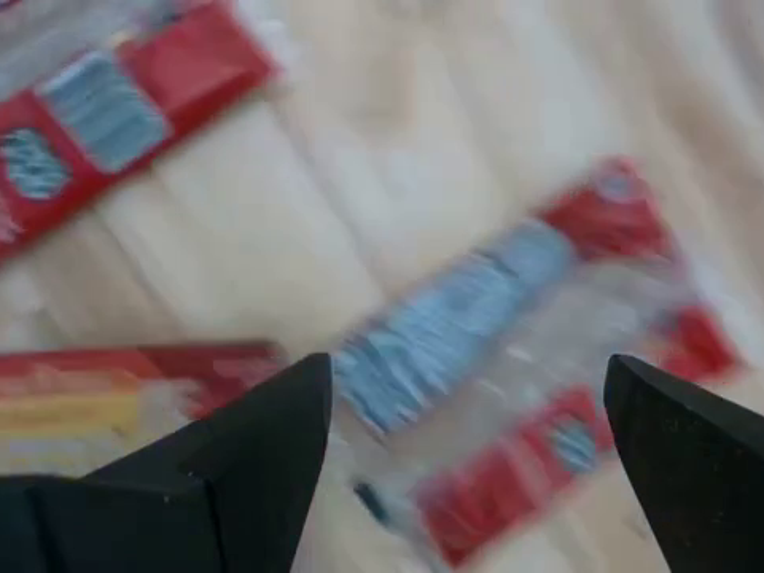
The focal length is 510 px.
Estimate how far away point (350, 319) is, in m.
0.21
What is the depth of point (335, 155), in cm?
21.3
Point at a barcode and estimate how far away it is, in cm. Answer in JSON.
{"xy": [107, 113], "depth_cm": 19.0}
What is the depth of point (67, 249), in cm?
19.4
